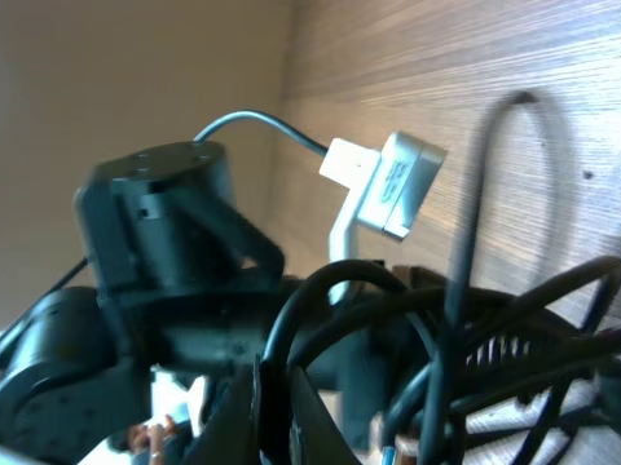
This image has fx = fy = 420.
- point 379,110 z-depth: 469 millimetres
- point 532,270 z-depth: 290 millimetres
- point 174,283 z-depth: 186 millimetres
- point 260,156 z-depth: 815 millimetres
- point 25,83 z-depth: 639 millimetres
- point 294,101 z-depth: 719 millimetres
- distance from point 379,110 to point 174,283: 352 millimetres
- camera depth of point 620,302: 240 millimetres
